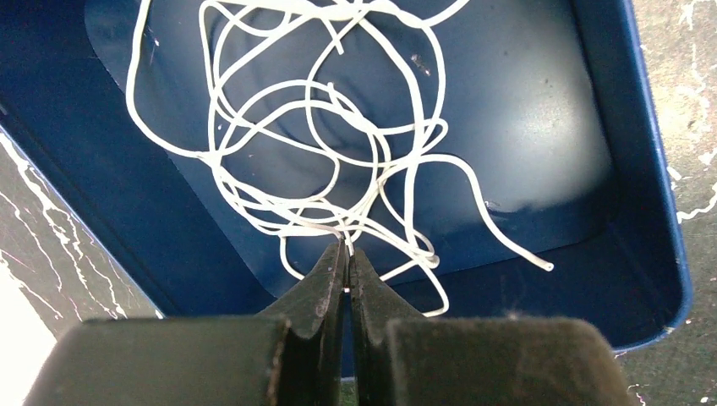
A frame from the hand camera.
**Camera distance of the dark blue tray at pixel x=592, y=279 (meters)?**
0.131

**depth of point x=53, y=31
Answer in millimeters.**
151

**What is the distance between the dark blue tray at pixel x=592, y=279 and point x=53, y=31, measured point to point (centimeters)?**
23.5

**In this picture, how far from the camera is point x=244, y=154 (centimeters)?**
17.5

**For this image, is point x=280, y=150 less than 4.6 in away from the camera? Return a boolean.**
false

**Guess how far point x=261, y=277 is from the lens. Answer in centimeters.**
21.5

